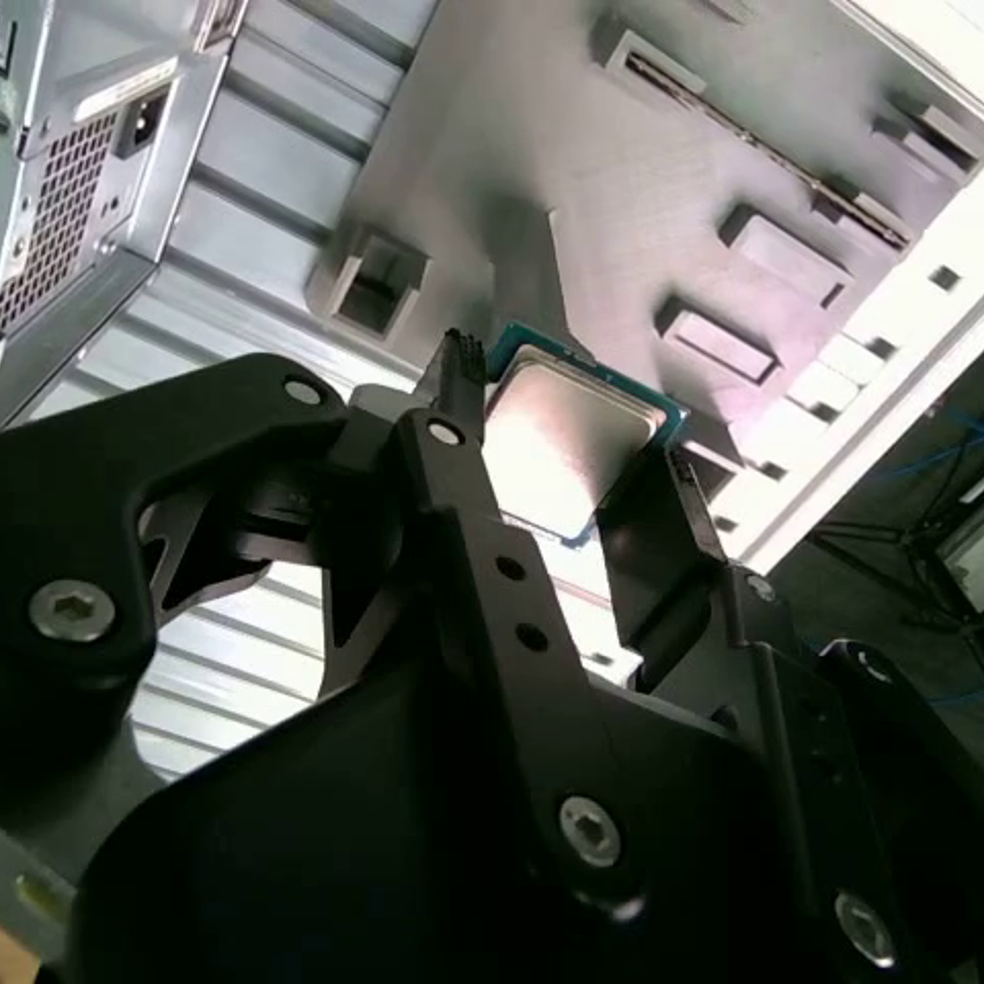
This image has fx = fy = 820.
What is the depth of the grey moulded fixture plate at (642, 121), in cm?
32.7
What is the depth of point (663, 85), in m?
0.294
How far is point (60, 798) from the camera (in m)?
0.063
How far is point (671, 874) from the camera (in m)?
0.072
